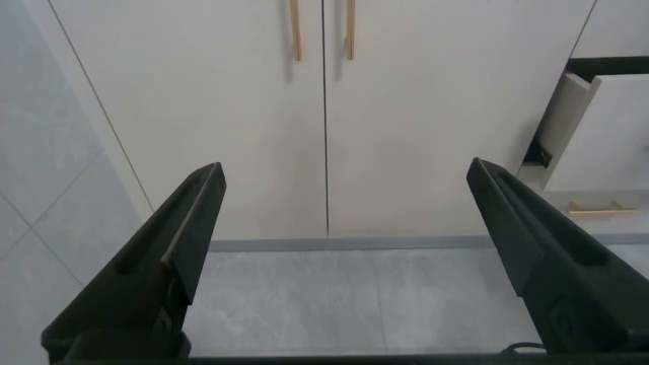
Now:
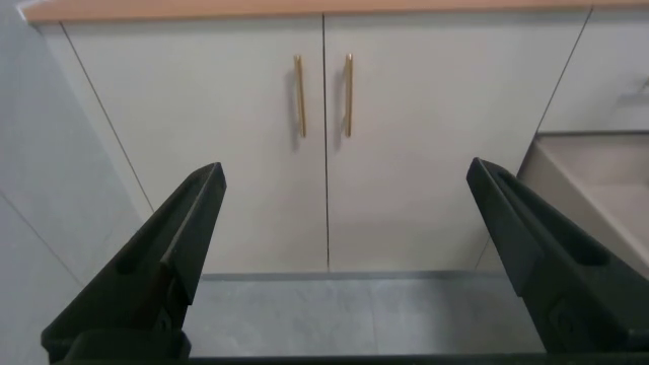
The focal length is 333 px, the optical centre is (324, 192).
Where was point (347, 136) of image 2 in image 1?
[349, 60]
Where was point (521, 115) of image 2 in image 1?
[551, 36]
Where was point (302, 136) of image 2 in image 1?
[297, 62]
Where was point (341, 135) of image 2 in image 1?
[342, 62]
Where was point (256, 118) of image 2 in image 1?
[243, 39]
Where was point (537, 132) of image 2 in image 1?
[569, 62]
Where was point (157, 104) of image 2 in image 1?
[128, 22]
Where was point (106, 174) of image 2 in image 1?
[73, 112]
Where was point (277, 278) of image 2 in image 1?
[272, 249]
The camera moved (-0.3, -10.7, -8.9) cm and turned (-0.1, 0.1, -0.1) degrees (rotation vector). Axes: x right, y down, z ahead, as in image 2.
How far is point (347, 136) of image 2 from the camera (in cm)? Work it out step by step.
Same point in image 1: (349, 60)
Lens distortion: small
Corrected for the turn = (349, 60) rotated by (0.1, -0.1, 0.1) degrees = (349, 59)
Disparity in y = 59 - 136 = -77 px
Pixels from centre = 59 - 192 = -133 px
Depth = (focal length × move down - pixels from centre × move ahead) / disparity = (333 × (-10.7) - (-133) × (-8.9)) / (-77) = (-3563.1 - 1183.7) / (-77) = -4746.8 / (-77) = 61.6 cm
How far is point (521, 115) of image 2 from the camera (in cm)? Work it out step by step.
Same point in image 1: (551, 36)
Lens distortion: too large to triangulate
Depth ≈ 60.8 cm
